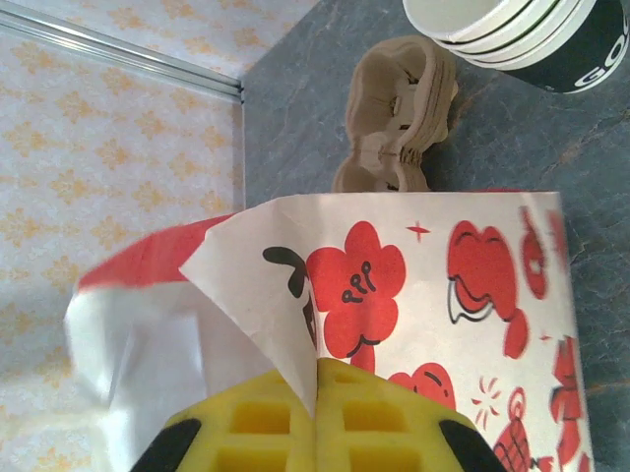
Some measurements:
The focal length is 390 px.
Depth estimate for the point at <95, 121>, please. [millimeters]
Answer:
673
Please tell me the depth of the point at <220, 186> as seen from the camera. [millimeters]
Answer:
803
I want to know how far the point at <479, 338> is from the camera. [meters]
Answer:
0.155
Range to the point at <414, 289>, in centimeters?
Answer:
13.4
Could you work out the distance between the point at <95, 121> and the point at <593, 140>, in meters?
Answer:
0.725
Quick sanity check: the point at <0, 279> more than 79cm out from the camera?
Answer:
Nope
